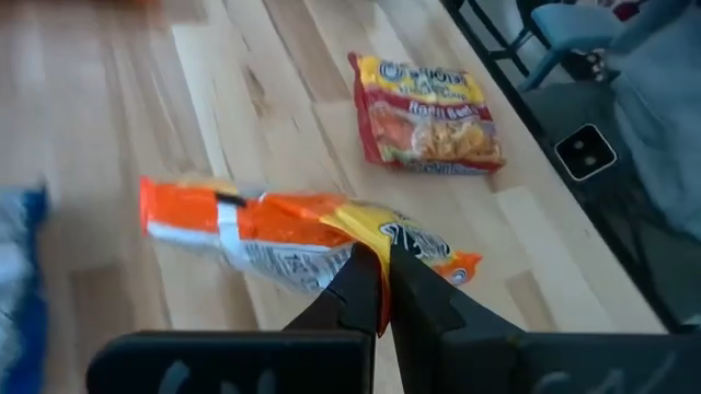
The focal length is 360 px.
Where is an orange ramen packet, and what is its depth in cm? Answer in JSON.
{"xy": [424, 118], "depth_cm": 28.6}
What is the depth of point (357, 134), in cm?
30.1
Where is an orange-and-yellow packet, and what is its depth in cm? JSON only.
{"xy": [286, 234], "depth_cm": 11.3}
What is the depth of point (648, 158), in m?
0.558
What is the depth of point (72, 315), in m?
0.184
